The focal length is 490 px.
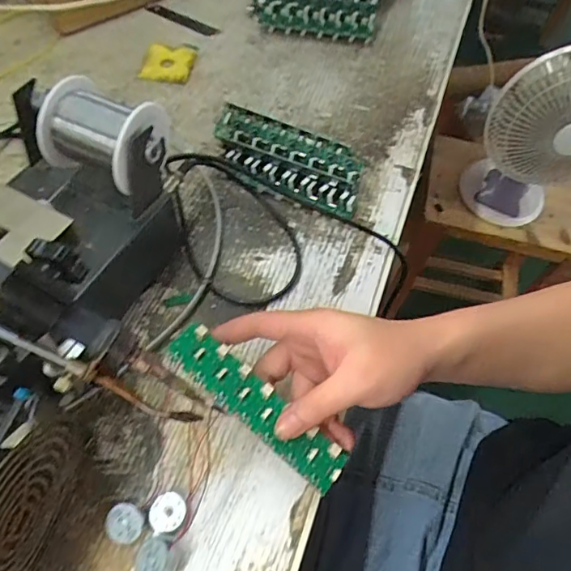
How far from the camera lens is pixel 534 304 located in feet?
1.293

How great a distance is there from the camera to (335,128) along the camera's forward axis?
0.524m

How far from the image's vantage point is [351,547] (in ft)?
1.561

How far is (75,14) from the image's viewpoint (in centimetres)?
55.9

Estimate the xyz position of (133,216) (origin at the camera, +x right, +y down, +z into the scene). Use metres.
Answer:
(-0.112, -0.051, 0.364)

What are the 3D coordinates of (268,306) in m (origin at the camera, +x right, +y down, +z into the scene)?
(-0.014, 0.018, 0.411)

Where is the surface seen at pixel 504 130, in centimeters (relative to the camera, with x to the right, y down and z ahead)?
(29.9, -21.2, 67.1)

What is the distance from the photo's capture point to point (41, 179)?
0.376 meters

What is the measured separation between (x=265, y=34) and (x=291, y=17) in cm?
3.6

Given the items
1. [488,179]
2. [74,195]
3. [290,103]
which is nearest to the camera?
[74,195]

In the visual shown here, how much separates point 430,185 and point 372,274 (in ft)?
1.637

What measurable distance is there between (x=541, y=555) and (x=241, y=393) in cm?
23.4

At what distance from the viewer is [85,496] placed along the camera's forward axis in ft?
1.085

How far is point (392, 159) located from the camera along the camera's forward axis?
494 millimetres

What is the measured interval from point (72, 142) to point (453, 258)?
947 millimetres

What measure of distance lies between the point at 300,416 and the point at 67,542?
0.169m

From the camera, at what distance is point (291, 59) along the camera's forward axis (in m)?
0.562

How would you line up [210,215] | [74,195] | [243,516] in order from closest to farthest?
[243,516] → [74,195] → [210,215]

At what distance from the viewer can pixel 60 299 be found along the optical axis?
246 mm

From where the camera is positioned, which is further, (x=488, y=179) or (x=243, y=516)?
(x=488, y=179)

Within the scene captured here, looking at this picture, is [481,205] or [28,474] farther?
[481,205]

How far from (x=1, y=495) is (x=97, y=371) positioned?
75 millimetres

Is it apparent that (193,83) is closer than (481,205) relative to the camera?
Yes
